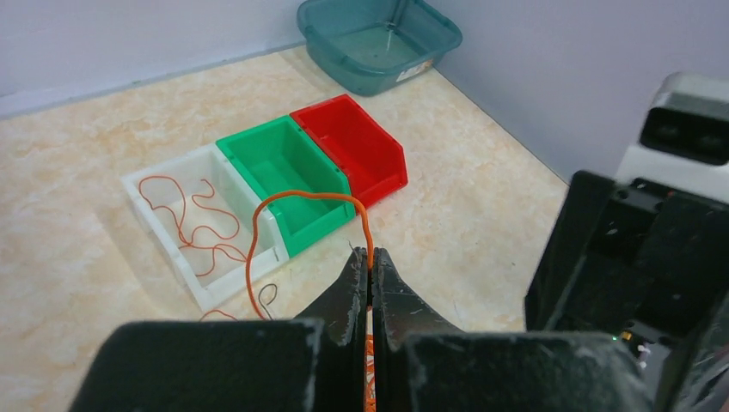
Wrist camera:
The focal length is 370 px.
Query: To grasp the white bin, what opening width is needed? Report lengths in centimeters. Round it.
Result: 12
Query: What length does the white bin have? Report lengths in centimeters. Round it.
Result: 18
Query: what depth is the white label at
Report lengths in centimeters. Round it.
Result: 83
Query: In this picture, how far from the camera is the white bin? Report lengths in centimeters. Round it.
Result: 49
